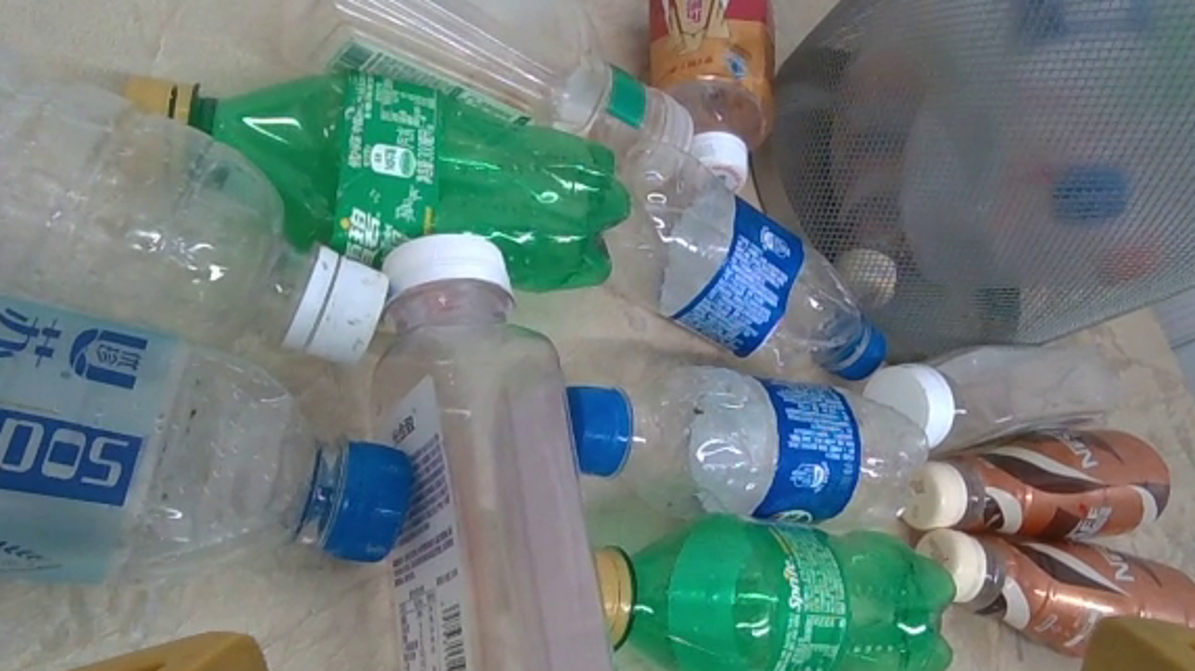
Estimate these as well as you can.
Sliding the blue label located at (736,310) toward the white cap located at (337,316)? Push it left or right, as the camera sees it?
left
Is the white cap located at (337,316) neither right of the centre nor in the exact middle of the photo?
yes
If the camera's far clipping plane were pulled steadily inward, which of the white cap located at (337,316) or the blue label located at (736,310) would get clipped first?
the blue label
